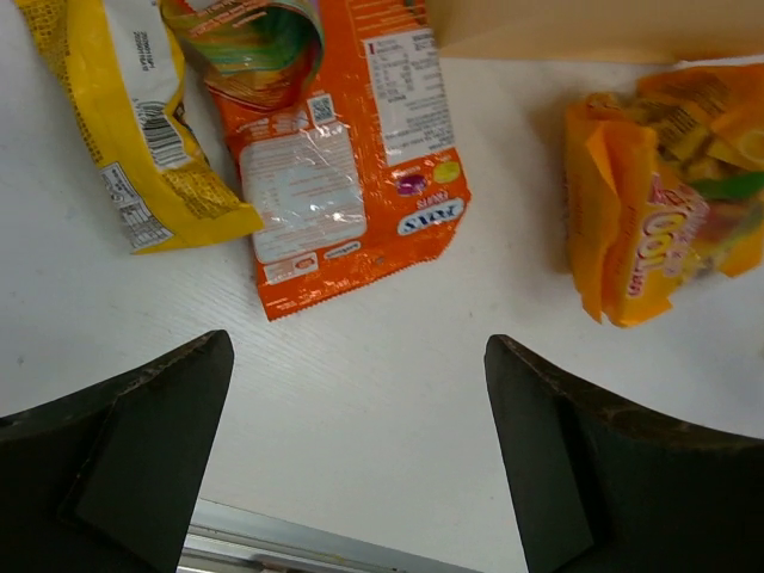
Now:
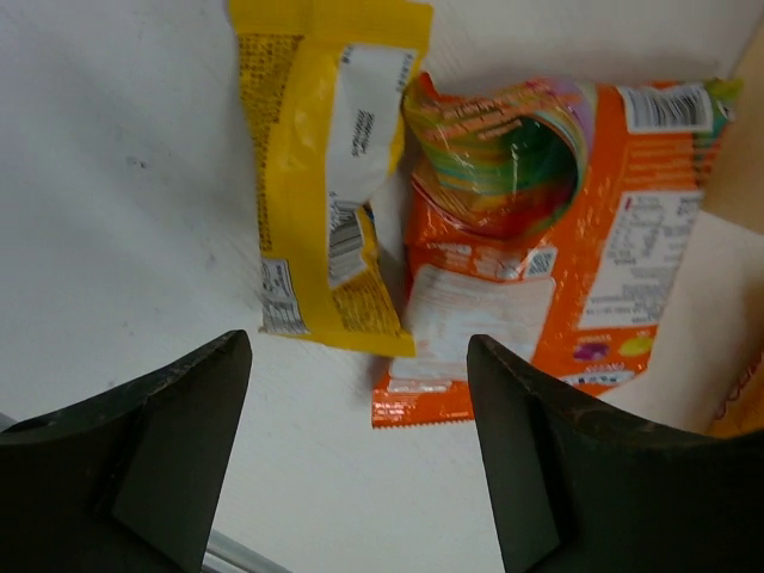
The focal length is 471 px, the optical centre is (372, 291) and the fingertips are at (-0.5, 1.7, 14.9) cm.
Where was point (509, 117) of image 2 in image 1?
[252, 8]
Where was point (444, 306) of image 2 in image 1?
[267, 171]
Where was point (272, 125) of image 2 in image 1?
[66, 58]
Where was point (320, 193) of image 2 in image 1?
[124, 99]
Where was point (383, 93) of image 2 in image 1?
[145, 13]
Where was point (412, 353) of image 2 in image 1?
[262, 226]
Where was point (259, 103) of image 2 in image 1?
[52, 49]
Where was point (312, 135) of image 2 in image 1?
[101, 57]
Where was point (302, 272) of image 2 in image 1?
[133, 168]
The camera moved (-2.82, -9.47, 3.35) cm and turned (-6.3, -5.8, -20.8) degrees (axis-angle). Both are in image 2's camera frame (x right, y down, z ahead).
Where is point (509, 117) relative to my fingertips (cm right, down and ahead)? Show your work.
In image 1: (252, 8)
Lens distortion: small
Corrected for the turn = (252, 8) rotated by (6.3, 5.8, 20.8) degrees = (418, -82)
Disparity in y = -82 - 117 = -199 px
Pixels from centre = -82 - 291 = -373 px
Depth = (focal length * move down - pixels from centre * move ahead) / disparity = (471 * (-9.47) - (-373) * 3.35) / (-199) = (-4460.37 - (-1249.55)) / (-199) = -3210.82 / (-199) = 16.1 cm
Right of the camera = (x - centre x) * depth / focal length = (509 - 372) * 16.1 / 471 = 4.7 cm
Down from the camera = (y - centre y) * depth / focal length = (117 - 291) * 16.1 / 471 = -5.9 cm
From the fingertips = (right, down, depth) - fingertips = (4.7, -5.9, 16.1) - (-0.5, 1.7, 14.9) = (5.2, -7.6, 1.2) cm
If I closed now, would that point be between the fingertips? no
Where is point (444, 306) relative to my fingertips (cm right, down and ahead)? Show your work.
In image 1: (267, 171)
Lens distortion: small
Corrected for the turn = (267, 171) rotated by (6.3, 5.8, 20.8) degrees = (372, 95)
Disparity in y = 95 - 306 = -211 px
Pixels from centre = 95 - 291 = -196 px
Depth = (focal length * move down - pixels from centre * move ahead) / disparity = (471 * (-9.47) - (-196) * 3.35) / (-211) = (-4460.37 - (-656.6)) / (-211) = -3803.77 / (-211) = 18.0 cm
Right of the camera = (x - centre x) * depth / focal length = (444 - 372) * 18.0 / 471 = 2.8 cm
Down from the camera = (y - centre y) * depth / focal length = (306 - 291) * 18.0 / 471 = 0.6 cm
From the fingertips = (right, down, depth) - fingertips = (2.8, 0.6, 18.0) - (-0.5, 1.7, 14.9) = (3.3, -1.1, 3.1) cm
If I closed now, would that point be between the fingertips? no
